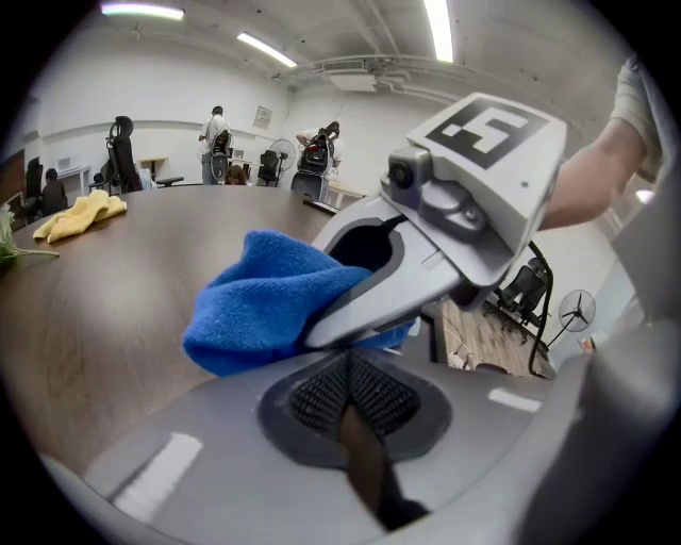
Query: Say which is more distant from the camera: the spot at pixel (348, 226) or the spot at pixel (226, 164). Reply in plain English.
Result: The spot at pixel (226, 164) lies farther out.
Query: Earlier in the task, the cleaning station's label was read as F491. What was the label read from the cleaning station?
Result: The cleaning station's label was F491.
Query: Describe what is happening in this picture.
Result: A grey and white gripper holds a blue cloth by a round brown table, with a yellow cloth on the table and people and office chairs in the background.
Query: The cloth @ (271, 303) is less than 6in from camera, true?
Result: Yes
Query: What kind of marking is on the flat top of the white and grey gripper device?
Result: A black and white square marker
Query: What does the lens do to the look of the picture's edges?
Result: Fisheye distortion with dark, rounded corners
